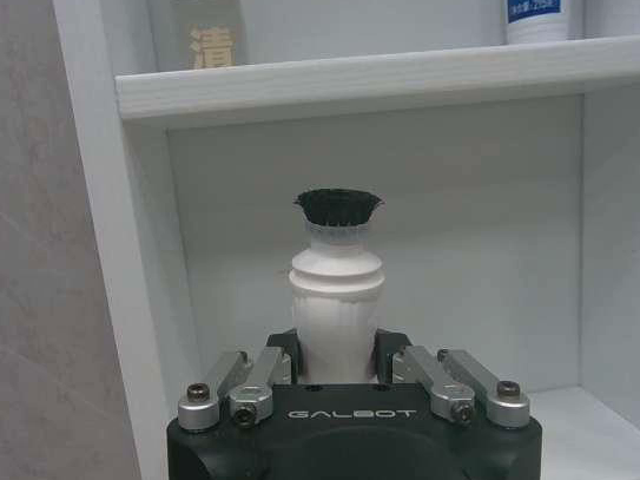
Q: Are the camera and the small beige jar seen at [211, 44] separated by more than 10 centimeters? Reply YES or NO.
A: YES
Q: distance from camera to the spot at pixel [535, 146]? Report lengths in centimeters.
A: ~27.7 centimeters
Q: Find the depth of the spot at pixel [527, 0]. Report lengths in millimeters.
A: ~235 millimeters
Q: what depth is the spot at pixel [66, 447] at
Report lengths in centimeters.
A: ~29.4 centimeters
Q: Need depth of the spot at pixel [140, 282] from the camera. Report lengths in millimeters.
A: ~187 millimeters
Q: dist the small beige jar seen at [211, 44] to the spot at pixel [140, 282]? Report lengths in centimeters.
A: ~11.3 centimeters
